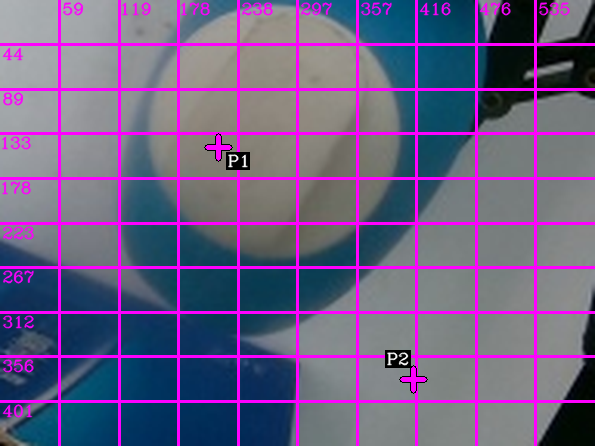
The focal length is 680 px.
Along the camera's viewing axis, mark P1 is 7.5 cm out.
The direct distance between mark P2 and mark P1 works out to 34.3 cm.
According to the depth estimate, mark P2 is 39.7 cm from the camera.
